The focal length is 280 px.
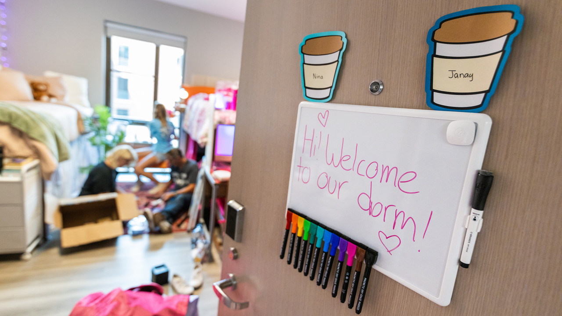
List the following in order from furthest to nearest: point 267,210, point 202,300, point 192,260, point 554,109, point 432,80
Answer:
point 192,260 → point 202,300 → point 267,210 → point 432,80 → point 554,109

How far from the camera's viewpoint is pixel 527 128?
1.00 feet

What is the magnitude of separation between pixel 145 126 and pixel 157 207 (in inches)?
81.0

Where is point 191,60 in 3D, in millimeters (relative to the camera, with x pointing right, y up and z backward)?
(-1463, 1592, -4598)

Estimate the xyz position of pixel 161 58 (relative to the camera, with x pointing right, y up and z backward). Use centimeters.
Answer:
(-191, 159, -449)

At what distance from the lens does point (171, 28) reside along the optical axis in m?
4.43

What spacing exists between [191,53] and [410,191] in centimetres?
483

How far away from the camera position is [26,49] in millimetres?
3730

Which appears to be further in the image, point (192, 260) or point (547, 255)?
point (192, 260)

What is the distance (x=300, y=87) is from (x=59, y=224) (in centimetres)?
240

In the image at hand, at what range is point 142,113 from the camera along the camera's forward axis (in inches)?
179

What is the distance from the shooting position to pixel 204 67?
15.5 feet

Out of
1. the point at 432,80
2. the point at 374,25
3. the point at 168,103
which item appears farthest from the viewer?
the point at 168,103

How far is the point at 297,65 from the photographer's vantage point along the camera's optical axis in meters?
0.59

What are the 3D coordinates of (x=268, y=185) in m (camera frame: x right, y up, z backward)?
(-0.03, -0.07, -0.69)

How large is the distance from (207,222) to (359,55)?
2.53 meters

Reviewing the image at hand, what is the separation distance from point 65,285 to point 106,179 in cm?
106

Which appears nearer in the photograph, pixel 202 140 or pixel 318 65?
pixel 318 65

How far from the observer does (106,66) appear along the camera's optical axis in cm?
421

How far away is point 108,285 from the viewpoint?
1.84m

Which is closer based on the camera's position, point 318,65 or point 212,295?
point 318,65

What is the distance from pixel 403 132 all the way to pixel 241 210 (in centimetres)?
51

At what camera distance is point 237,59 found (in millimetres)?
4953
